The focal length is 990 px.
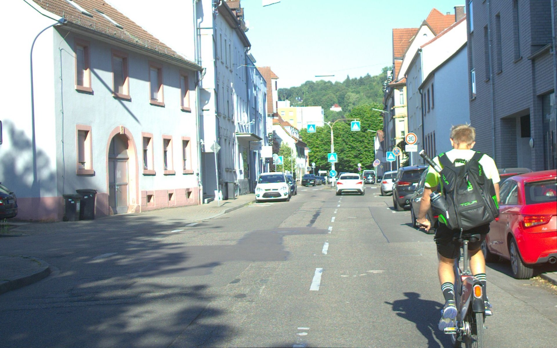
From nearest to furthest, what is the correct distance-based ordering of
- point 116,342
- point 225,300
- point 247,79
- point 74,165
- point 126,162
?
point 116,342 → point 225,300 → point 74,165 → point 126,162 → point 247,79

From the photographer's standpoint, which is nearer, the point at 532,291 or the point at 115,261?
the point at 532,291

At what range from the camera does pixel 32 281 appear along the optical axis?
1454 cm

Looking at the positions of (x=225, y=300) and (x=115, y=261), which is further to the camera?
(x=115, y=261)

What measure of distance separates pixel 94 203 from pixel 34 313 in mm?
23108

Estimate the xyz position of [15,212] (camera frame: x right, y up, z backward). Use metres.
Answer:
(-8.07, -1.30, -30.71)

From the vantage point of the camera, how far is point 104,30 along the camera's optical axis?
36.0 m

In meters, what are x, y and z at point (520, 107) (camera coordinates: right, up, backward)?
(7.71, 1.98, -31.40)

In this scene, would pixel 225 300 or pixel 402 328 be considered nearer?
pixel 402 328

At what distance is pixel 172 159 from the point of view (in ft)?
144

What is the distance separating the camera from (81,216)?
33.7 metres

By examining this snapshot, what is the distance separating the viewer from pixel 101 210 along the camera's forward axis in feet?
113

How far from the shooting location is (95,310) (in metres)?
11.6

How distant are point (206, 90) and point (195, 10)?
396 centimetres

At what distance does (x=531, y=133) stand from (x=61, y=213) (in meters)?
16.1

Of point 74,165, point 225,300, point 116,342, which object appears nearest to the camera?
point 116,342

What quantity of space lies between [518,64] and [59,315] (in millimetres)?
23171

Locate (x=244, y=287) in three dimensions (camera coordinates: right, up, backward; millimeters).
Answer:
(-428, -1546, -13258)

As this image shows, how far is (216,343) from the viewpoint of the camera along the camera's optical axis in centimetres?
890

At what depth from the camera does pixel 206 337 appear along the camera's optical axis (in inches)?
362

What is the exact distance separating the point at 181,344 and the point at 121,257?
10589 millimetres

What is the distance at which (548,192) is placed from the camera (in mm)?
13397

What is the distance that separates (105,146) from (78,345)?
28126 millimetres
